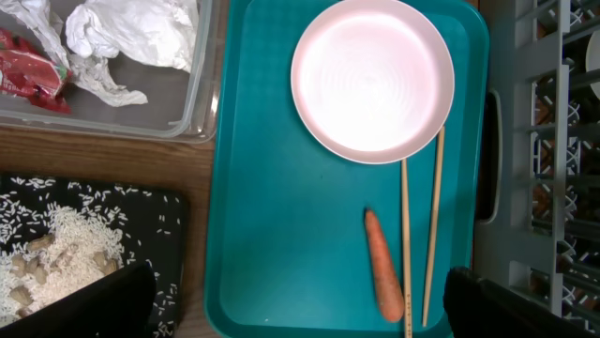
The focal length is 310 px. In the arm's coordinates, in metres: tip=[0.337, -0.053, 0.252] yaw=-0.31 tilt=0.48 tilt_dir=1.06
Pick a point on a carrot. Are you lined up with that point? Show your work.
Carrot: pixel (390, 299)
Where the gripper would land: (277, 201)
Error right in the image ≈ 0.124 m
Error up in the image ≈ -0.106 m
Image right, in the arm's axes = (cos(yaw), sin(yaw)) = (cos(-0.31), sin(-0.31)) = (0.952, -0.305)
Image up, in the arm's axes = (-sin(yaw), cos(yaw)) = (0.305, 0.952)
Move = error right · image right + error up · image up = 0.124 · (0.952, -0.305) + (-0.106) · (0.305, 0.952) = (0.086, -0.139) m
Goal = tip + move = (0.337, -0.053) + (0.086, -0.139) = (0.423, -0.192) m
Length of the move = √(0.086² + (-0.139)²) = 0.163 m
Lined up (within 0.02 m)? 0.163 ≥ 0.02, so no
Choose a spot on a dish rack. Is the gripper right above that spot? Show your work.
Dish rack: pixel (536, 254)
Where the gripper would land: (277, 201)
Error right in the image ≈ 0.246 m
Error up in the image ≈ -0.043 m
Image right, in the arm's axes = (cos(yaw), sin(yaw)) = (cos(-0.31), sin(-0.31)) = (0.952, -0.305)
Image up, in the arm's axes = (-sin(yaw), cos(yaw)) = (0.305, 0.952)
Move = error right · image right + error up · image up = 0.246 · (0.952, -0.305) + (-0.043) · (0.305, 0.952) = (0.221, -0.116) m
Goal = tip + move = (0.337, -0.053) + (0.221, -0.116) = (0.558, -0.169) m
Length of the move = √(0.221² + (-0.116)²) = 0.250 m
Lined up (within 0.02 m)? 0.250 ≥ 0.02, so no
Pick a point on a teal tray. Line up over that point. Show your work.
Teal tray: pixel (288, 284)
Where the gripper would land: (277, 201)
Error right in the image ≈ 0.013 m
Error up in the image ≈ -0.096 m
Image right, in the arm's axes = (cos(yaw), sin(yaw)) = (cos(-0.31), sin(-0.31)) = (0.952, -0.305)
Image up, in the arm's axes = (-sin(yaw), cos(yaw)) = (0.305, 0.952)
Move = error right · image right + error up · image up = 0.013 · (0.952, -0.305) + (-0.096) · (0.305, 0.952) = (-0.017, -0.095) m
Goal = tip + move = (0.337, -0.053) + (-0.017, -0.095) = (0.320, -0.148) m
Length of the move = √((-0.017)² + (-0.095)²) = 0.097 m
Lined up before moving (within 0.02 m)? 0.097 ≥ 0.02, so no
